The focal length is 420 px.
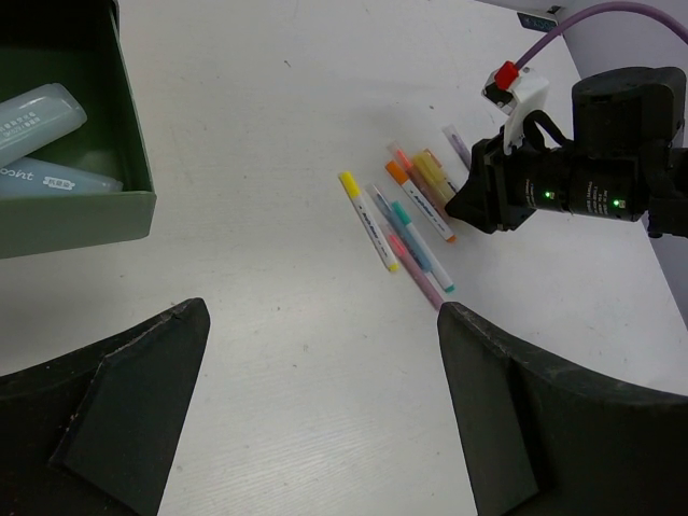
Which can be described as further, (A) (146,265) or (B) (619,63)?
(B) (619,63)

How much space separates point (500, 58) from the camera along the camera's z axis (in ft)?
2.247

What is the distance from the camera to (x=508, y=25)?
728mm

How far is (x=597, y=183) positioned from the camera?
1.165 feet

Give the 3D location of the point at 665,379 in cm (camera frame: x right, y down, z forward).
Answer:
(47.1, 17.8, 61.7)

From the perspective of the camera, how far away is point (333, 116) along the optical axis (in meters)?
0.500

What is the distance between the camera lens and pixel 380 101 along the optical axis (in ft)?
1.772

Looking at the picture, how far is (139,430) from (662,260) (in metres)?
0.894

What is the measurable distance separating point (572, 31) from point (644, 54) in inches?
6.05

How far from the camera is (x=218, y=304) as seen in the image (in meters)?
0.379

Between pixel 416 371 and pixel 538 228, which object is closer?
pixel 416 371

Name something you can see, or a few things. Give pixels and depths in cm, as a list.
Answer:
- green drawer (65, 210): 16.7 cm

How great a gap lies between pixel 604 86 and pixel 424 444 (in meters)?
0.352

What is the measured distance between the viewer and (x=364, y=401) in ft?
1.346

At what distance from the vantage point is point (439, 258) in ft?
1.659

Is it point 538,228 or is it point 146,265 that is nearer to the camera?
point 146,265

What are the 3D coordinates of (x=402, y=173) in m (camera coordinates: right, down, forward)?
(0.069, -0.100, 0.507)

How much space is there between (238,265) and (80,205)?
23.3cm
